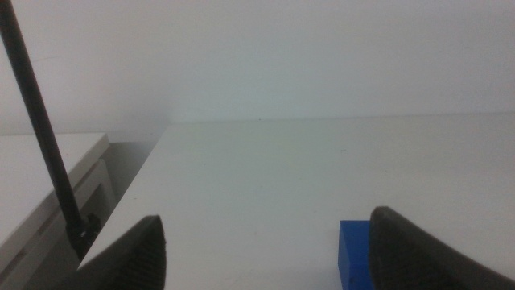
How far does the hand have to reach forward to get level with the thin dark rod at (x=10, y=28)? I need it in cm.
28.9
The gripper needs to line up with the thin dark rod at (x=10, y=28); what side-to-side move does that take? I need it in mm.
left 252
